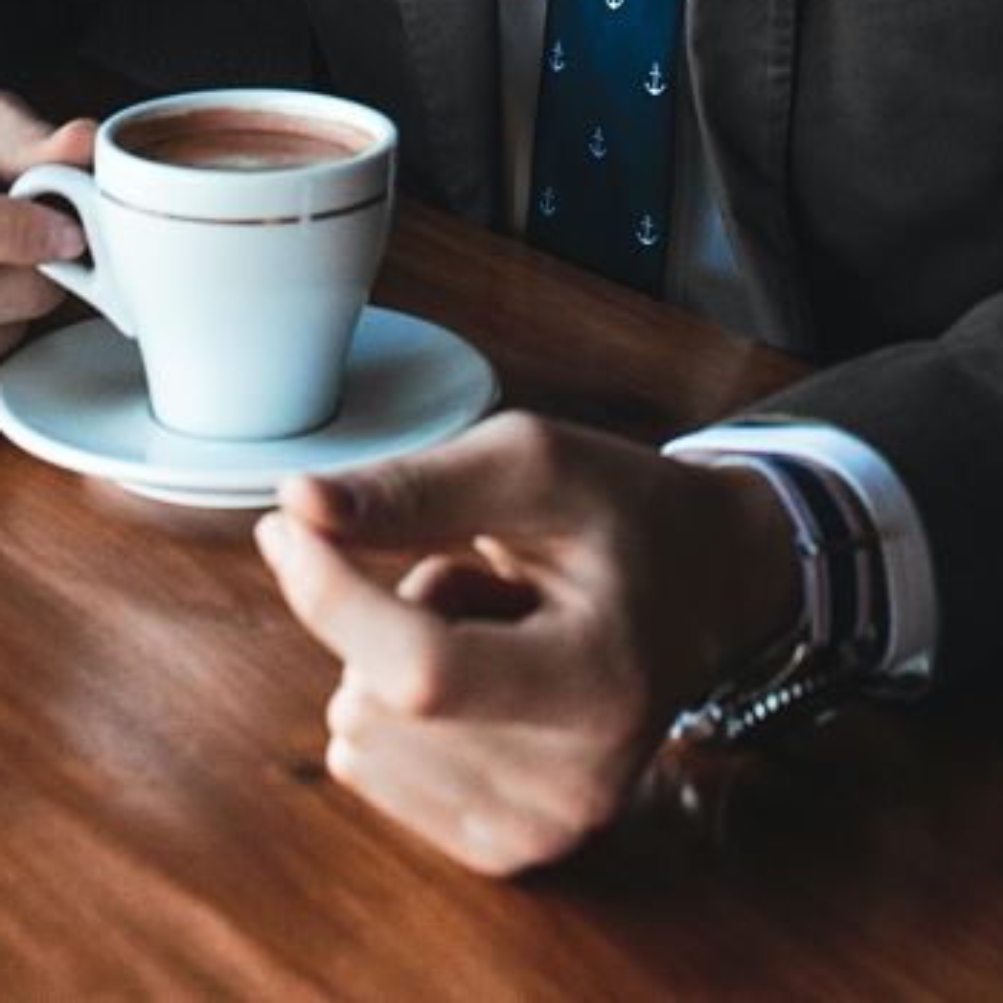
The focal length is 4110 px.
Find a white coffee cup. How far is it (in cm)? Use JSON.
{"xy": [234, 248], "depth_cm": 112.7}
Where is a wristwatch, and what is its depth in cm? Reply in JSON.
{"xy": [823, 622], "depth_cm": 103.3}
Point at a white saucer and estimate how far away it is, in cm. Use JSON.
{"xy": [182, 469], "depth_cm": 112.7}
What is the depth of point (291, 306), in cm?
114.2
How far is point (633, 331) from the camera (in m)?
1.272
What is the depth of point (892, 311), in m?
1.476
